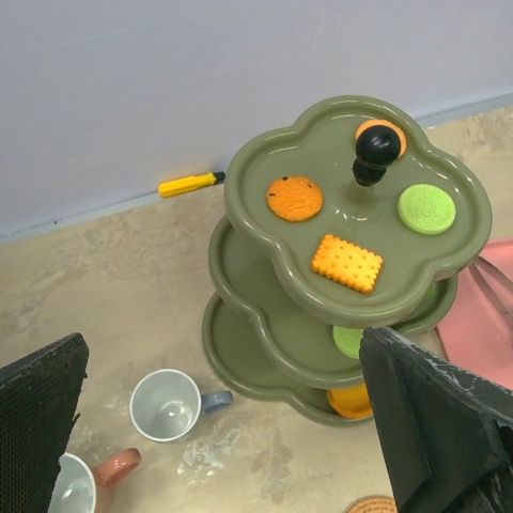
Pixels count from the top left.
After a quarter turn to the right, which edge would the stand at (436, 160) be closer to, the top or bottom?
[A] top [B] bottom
B
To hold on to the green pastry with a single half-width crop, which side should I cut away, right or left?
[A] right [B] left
B
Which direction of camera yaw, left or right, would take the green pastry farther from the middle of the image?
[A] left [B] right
A
